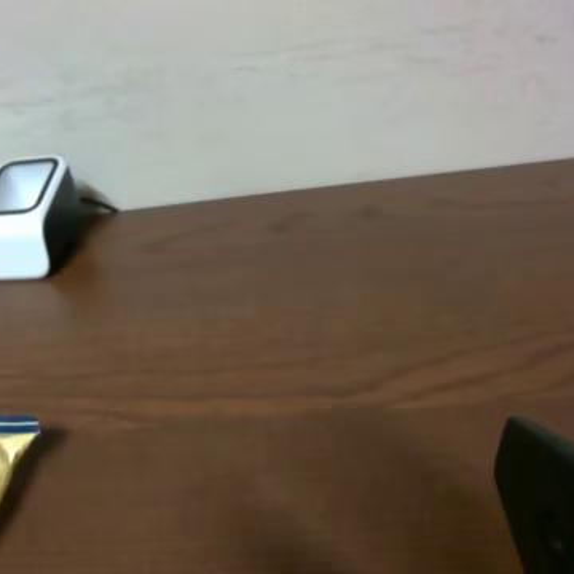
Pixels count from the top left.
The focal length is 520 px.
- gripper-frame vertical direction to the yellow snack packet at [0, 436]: down
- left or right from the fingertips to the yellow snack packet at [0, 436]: left
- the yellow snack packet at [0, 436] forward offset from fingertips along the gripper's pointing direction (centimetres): 16.5
